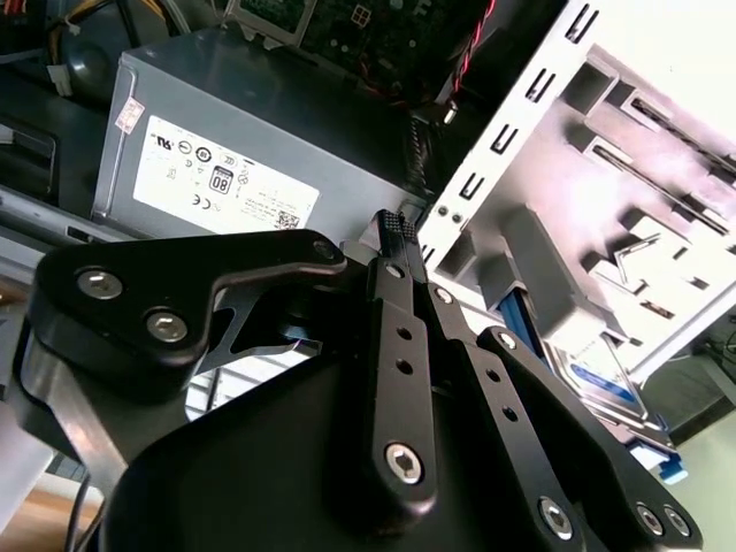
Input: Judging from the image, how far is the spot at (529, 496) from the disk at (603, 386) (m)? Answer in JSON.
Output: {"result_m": 0.292}
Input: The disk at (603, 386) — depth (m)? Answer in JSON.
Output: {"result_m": 0.317}
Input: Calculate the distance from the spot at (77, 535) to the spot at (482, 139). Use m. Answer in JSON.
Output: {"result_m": 0.646}
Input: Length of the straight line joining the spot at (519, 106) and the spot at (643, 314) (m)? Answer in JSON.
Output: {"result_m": 0.356}
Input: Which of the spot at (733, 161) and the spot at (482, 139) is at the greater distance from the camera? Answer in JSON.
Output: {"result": "spot at (733, 161)"}
